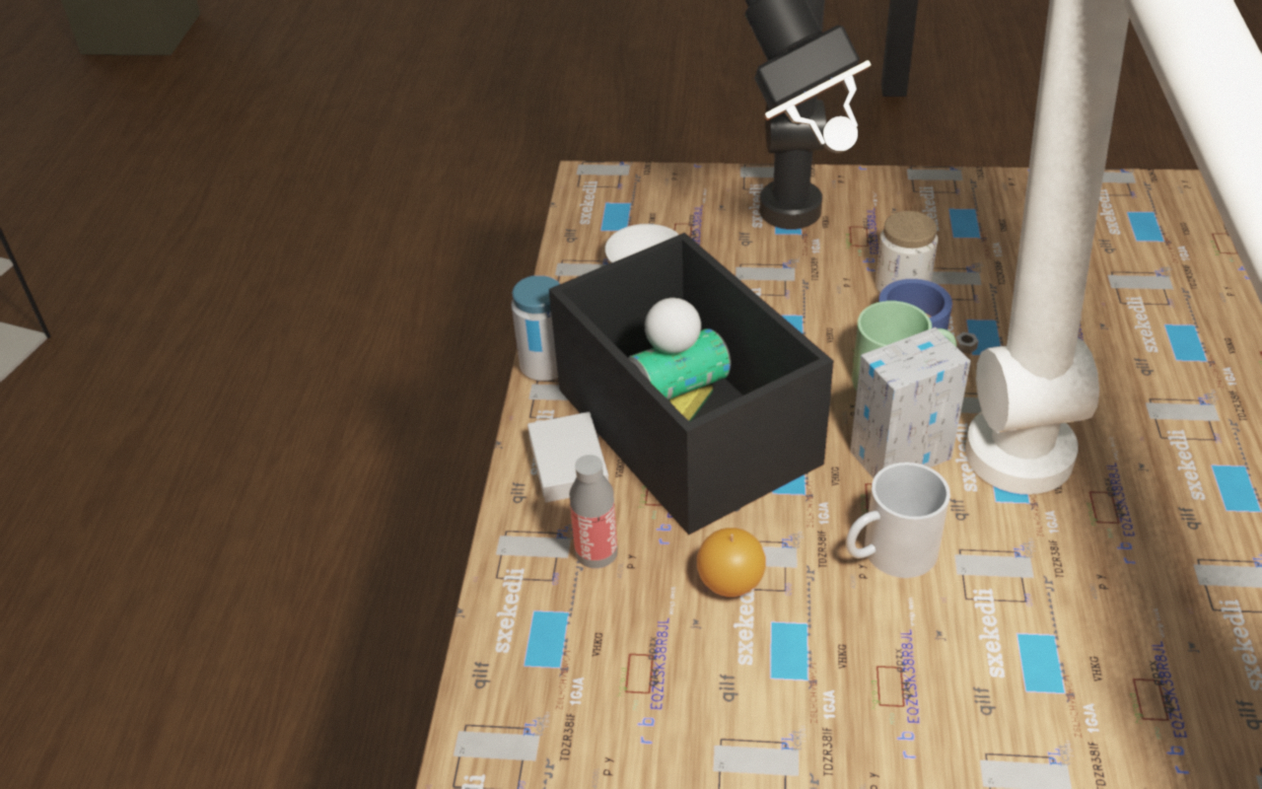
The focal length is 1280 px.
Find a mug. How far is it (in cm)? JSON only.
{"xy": [899, 534], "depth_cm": 137.8}
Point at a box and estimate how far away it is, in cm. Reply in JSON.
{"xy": [562, 452], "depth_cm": 155.0}
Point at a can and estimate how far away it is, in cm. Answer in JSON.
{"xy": [686, 365], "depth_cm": 154.8}
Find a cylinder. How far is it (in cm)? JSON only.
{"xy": [839, 134], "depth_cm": 146.5}
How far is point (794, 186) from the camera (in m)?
1.874
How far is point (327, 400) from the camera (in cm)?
258.9
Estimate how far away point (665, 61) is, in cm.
354.5
